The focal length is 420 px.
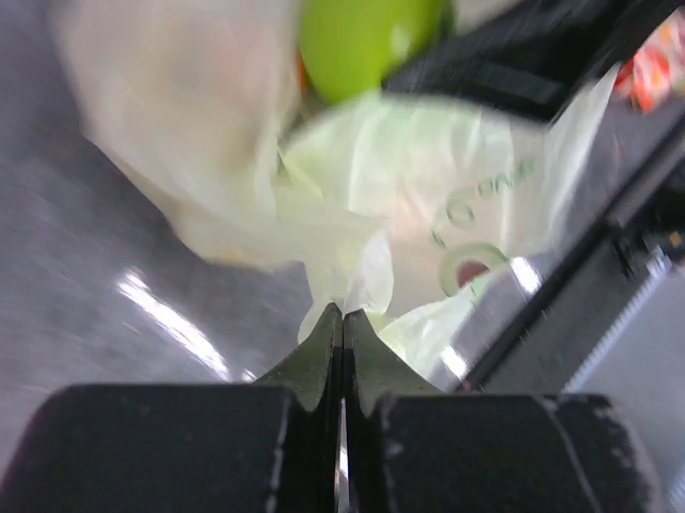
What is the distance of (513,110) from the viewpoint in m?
0.194

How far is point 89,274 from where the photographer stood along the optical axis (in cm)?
32.3

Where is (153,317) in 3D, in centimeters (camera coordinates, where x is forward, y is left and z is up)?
(34.6, 16.1, -5.0)

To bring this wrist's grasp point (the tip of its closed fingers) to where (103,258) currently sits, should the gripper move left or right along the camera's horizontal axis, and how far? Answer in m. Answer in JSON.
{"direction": "left", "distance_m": 0.190}

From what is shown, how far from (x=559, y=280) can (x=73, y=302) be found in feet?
1.738

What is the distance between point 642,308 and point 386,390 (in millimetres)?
673

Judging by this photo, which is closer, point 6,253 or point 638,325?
point 6,253

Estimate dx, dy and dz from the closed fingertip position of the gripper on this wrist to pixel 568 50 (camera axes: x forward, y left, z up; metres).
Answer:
(0.010, -0.086, 0.098)

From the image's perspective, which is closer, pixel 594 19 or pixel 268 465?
pixel 268 465

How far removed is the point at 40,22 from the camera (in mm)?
292

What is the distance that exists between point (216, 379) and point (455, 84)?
310 millimetres

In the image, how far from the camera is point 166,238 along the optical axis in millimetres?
342

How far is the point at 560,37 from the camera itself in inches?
6.09

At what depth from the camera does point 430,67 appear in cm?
18.3

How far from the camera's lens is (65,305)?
319 mm

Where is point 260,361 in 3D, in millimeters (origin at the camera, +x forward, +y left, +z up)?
(386, 81, -96)

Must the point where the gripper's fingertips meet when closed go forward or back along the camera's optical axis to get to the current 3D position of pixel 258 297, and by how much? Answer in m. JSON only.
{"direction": "forward", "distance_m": 0.229}

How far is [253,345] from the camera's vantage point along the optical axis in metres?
0.382

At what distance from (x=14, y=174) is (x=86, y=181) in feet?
0.145

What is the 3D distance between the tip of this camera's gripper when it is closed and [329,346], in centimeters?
4.8

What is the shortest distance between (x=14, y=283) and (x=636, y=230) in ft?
2.262

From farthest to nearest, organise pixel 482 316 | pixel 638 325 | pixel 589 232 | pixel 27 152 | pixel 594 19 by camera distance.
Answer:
1. pixel 638 325
2. pixel 589 232
3. pixel 482 316
4. pixel 27 152
5. pixel 594 19

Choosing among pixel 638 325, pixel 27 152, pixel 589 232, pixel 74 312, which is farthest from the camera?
pixel 638 325

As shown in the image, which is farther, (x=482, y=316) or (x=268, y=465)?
(x=482, y=316)

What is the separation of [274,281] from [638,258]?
0.504 metres

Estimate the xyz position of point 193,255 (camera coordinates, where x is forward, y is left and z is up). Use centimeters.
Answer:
(35.2, 13.1, 0.2)

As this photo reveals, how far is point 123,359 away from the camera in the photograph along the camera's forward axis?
0.340 metres
